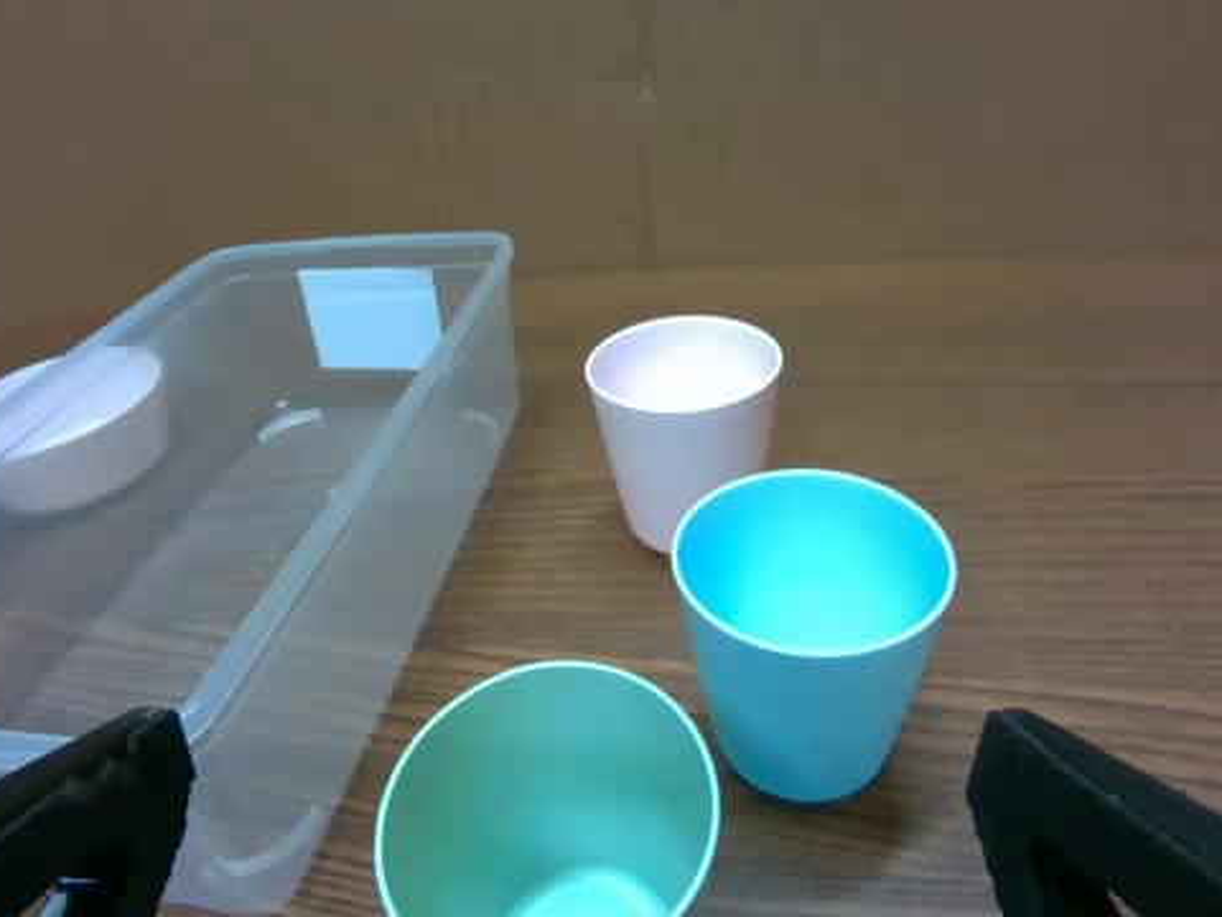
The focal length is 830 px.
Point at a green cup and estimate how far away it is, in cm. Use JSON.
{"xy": [551, 816], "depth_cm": 23.0}
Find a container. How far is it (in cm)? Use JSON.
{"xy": [215, 597], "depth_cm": 37.7}
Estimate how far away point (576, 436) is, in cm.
44.8
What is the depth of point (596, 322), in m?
0.56
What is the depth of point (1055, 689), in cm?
28.1
